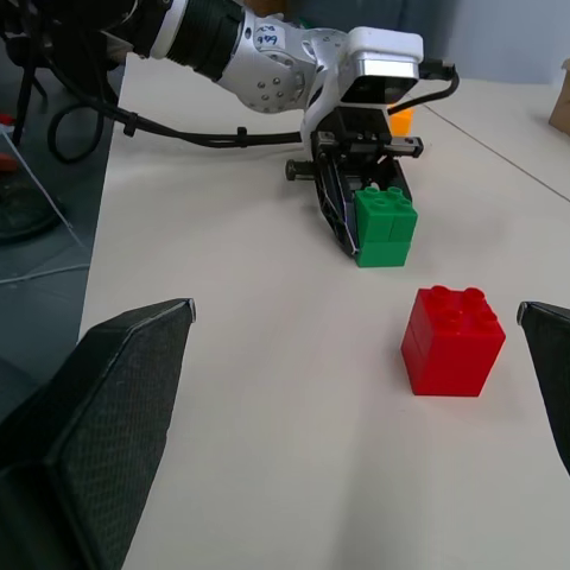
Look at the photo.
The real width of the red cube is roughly 0.046 m.
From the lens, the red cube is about 0.188 m away.
